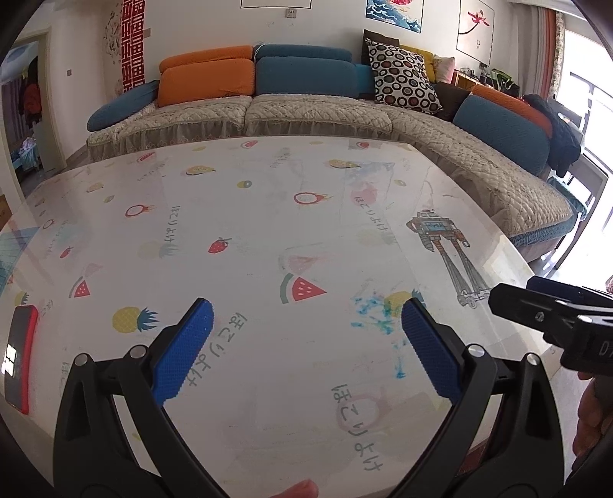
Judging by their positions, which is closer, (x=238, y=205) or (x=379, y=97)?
(x=238, y=205)

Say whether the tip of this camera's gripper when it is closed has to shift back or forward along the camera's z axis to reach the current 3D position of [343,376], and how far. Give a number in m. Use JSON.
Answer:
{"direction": "forward", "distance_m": 0.038}

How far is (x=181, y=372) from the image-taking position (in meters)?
0.071

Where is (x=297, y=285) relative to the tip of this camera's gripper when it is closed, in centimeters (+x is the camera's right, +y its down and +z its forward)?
(-1.1, 1.2, 10.6)

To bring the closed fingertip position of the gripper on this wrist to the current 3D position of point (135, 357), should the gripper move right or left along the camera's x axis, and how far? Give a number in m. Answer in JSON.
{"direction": "left", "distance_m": 0.060}

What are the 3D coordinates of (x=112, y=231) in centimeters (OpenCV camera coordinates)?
(-30.2, -1.2, 27.2)

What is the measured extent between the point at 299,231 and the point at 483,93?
180.9 cm

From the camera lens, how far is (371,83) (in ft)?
4.860

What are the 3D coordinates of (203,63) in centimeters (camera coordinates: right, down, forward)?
(-75.7, -126.8, 123.8)

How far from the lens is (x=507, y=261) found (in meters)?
0.281

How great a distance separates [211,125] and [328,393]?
1.143 m

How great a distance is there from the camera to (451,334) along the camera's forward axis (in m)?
0.075

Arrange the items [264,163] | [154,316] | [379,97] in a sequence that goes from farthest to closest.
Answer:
[379,97] > [264,163] > [154,316]

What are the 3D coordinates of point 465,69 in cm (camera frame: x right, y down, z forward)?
(170.1, -182.4, 161.7)

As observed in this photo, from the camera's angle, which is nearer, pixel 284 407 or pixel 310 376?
pixel 284 407

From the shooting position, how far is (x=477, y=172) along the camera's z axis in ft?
2.097

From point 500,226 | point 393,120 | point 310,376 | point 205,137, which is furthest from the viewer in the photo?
point 393,120

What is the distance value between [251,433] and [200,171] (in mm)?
428

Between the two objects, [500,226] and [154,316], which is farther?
[500,226]

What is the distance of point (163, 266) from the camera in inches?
9.34

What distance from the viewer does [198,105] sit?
1078 millimetres

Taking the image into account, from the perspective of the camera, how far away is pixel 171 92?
124.0 cm

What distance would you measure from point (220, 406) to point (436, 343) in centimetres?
16.2

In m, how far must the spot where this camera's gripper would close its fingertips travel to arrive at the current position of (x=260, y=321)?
0.093

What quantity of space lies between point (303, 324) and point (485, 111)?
1.712 m

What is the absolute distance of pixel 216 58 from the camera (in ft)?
4.173

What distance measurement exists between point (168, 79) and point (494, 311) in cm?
198.1
